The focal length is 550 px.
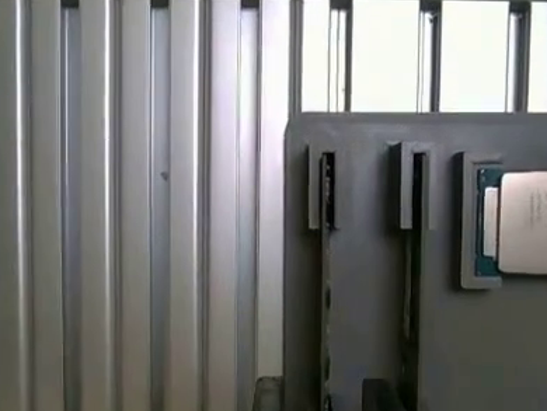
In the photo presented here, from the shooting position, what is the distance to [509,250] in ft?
0.744

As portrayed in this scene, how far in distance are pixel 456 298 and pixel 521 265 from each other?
3.0 cm

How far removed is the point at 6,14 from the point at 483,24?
0.704 ft

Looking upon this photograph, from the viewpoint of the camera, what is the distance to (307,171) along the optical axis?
244 millimetres

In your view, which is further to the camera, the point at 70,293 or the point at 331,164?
the point at 70,293

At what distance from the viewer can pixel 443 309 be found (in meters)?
0.240

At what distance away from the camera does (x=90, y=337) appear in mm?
251

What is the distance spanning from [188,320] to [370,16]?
16.0cm

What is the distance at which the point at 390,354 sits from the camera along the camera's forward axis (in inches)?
9.47

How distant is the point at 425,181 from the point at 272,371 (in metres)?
0.109

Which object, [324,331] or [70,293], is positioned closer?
[324,331]

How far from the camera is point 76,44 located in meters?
0.256

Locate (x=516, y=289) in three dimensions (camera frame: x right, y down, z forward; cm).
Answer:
(10.7, 3.7, 23.9)

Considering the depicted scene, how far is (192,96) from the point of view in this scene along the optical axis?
25.3 cm

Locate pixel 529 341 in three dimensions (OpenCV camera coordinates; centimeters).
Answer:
(11.3, 6.0, 23.9)

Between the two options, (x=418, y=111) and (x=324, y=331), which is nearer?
(x=324, y=331)

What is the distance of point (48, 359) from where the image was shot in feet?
0.825

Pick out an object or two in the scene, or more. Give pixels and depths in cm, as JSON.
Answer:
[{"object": "processor chip", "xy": [537, 219], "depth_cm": 22.6}, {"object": "ram", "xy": [324, 314], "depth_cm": 22.9}, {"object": "grey holder", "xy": [504, 356], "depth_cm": 23.9}]
